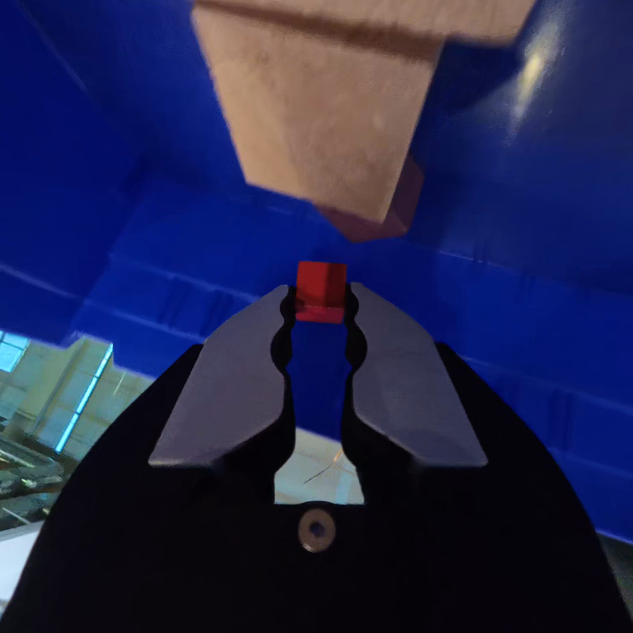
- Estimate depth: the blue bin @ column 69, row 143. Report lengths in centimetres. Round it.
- approx. 13 centimeters
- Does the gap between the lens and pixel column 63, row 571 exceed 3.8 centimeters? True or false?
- true
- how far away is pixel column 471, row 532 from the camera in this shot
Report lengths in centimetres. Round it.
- approx. 5 centimeters
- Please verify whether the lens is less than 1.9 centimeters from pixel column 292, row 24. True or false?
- false
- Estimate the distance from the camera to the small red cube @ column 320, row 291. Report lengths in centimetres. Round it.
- approx. 13 centimeters
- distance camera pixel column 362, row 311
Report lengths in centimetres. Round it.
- approx. 11 centimeters
